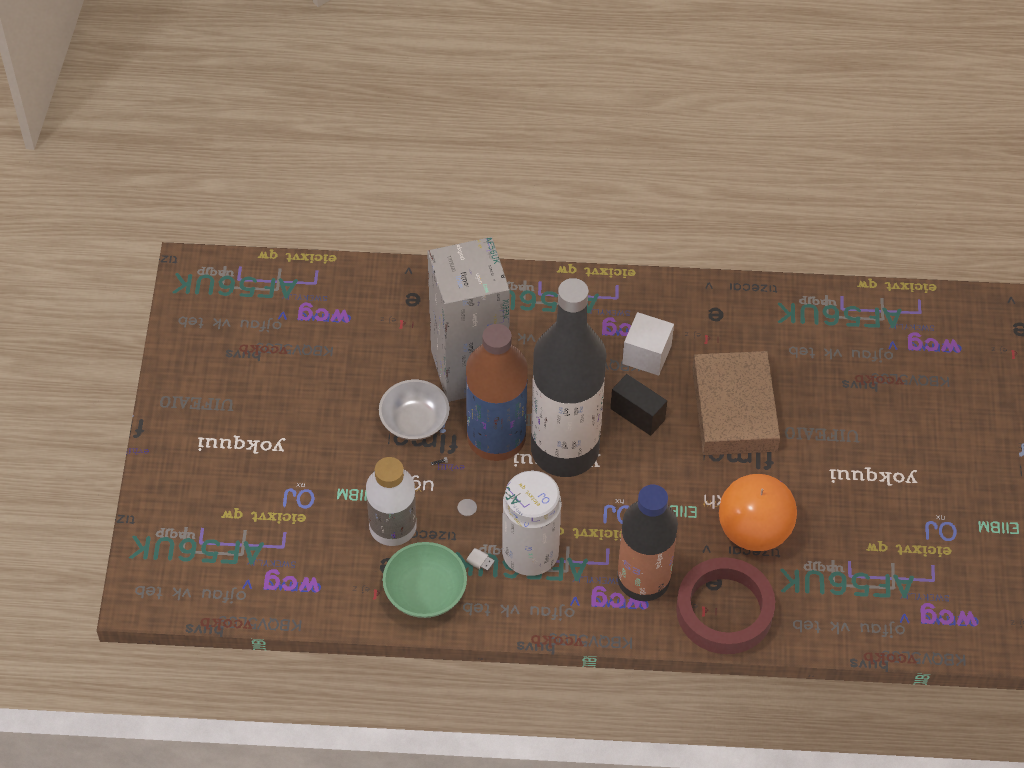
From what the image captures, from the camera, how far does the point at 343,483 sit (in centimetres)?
255.7

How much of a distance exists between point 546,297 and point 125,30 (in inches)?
56.01

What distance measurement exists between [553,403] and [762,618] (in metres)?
0.31

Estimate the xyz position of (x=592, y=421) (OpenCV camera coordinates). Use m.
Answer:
(0.086, 0.040, 2.487)

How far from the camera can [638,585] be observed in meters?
2.45

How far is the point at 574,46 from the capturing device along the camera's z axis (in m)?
3.84

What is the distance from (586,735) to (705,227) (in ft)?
2.91

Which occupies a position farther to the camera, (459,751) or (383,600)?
(383,600)

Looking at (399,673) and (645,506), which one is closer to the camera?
(645,506)

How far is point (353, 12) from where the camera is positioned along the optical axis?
3.88 meters

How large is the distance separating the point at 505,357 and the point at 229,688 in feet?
3.14

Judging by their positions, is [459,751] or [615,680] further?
[615,680]

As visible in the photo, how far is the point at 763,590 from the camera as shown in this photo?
2462 millimetres

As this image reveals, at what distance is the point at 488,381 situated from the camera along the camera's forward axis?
245.4 centimetres

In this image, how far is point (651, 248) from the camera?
361.4 centimetres

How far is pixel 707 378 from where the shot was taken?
260.1cm

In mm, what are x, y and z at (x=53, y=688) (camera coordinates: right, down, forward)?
(-629, 418, 3196)

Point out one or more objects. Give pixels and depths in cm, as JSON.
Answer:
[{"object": "bowl", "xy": [424, 579], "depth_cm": 248.9}, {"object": "box", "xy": [735, 403], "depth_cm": 258.3}]
